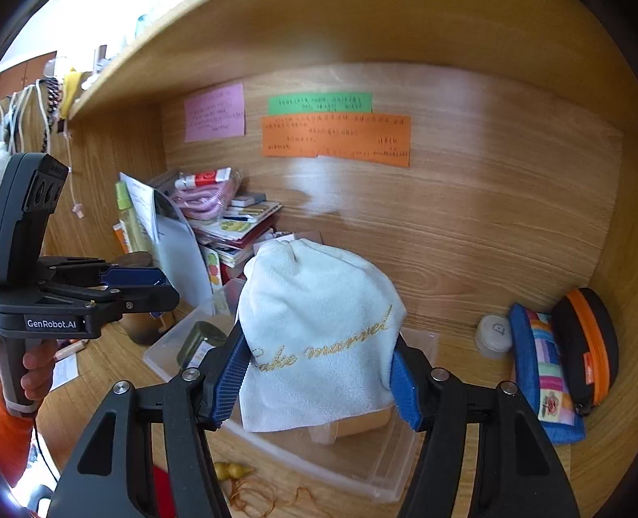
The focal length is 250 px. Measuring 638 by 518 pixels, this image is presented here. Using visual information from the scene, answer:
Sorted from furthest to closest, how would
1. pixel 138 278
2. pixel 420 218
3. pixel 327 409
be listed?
pixel 420 218
pixel 138 278
pixel 327 409

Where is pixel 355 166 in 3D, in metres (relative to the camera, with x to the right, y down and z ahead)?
(0.045, -0.113, 0.289)

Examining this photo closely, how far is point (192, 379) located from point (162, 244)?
1.119ft

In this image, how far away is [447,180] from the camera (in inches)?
9.80

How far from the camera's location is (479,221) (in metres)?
0.251

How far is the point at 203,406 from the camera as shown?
0.060 m

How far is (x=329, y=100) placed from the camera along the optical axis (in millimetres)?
259

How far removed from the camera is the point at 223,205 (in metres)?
0.304

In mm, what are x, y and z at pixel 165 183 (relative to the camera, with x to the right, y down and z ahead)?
(-271, -135, 368)

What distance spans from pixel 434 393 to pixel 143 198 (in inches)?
12.77

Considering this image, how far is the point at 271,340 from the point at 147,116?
0.497 m

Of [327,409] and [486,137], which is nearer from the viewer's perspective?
[327,409]

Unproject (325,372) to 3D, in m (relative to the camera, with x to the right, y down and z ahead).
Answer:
(0.003, 0.045, 0.093)

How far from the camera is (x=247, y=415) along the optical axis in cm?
9.9

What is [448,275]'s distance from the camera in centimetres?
29.9

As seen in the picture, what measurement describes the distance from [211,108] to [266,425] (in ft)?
1.374

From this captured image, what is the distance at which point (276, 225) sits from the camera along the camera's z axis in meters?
0.377

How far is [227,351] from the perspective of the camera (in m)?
0.085

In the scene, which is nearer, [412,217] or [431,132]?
[431,132]

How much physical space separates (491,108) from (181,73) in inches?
13.81

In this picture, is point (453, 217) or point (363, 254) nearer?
point (453, 217)

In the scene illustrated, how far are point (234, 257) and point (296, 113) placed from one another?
203 mm

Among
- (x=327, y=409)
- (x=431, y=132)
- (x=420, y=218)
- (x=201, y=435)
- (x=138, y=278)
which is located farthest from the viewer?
(x=420, y=218)
